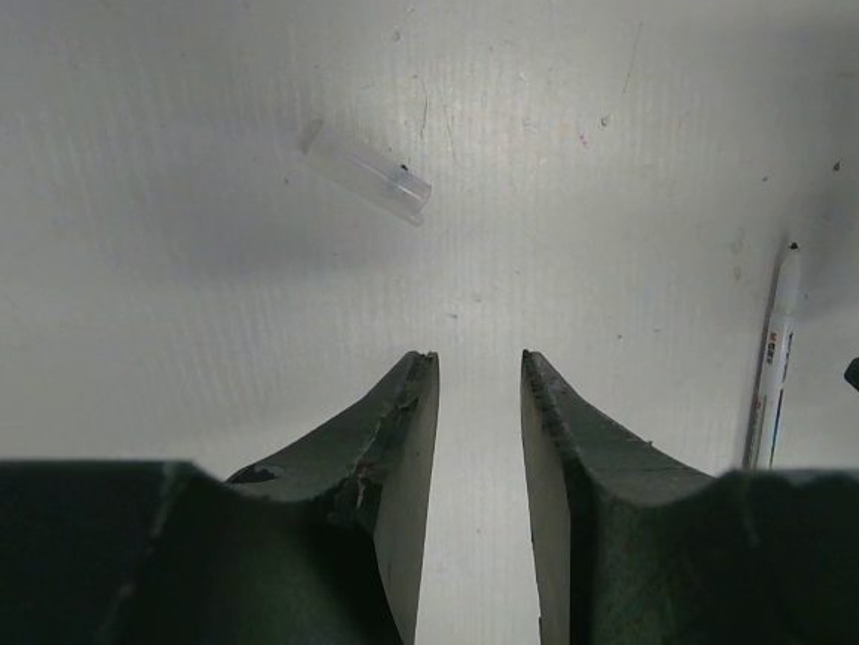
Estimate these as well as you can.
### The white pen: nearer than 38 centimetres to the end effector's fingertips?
yes

